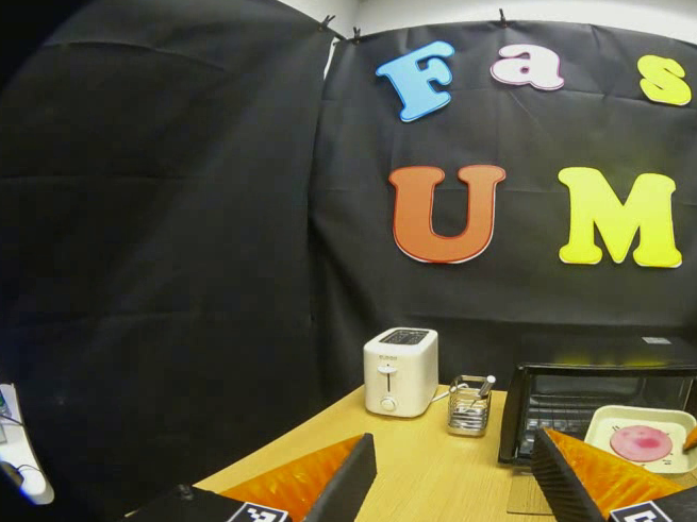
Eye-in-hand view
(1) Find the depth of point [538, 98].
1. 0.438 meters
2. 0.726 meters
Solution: 2. 0.726 meters
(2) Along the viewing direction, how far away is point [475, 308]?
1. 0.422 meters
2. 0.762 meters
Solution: 2. 0.762 meters
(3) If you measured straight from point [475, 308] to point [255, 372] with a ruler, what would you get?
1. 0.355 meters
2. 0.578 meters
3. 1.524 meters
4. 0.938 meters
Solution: 2. 0.578 meters
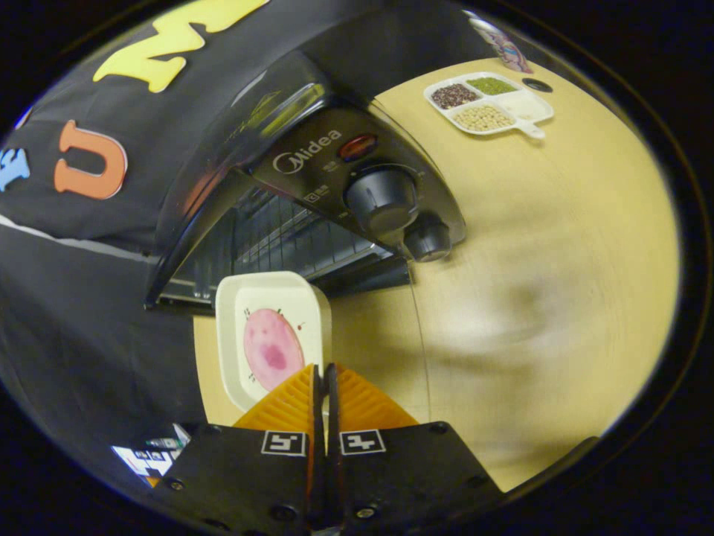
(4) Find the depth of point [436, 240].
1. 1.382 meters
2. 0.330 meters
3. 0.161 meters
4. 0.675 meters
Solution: 3. 0.161 meters
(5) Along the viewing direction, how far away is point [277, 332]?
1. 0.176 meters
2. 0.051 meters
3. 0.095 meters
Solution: 1. 0.176 meters
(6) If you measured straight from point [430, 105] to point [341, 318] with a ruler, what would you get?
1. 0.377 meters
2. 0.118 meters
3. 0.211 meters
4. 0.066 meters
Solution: 1. 0.377 meters
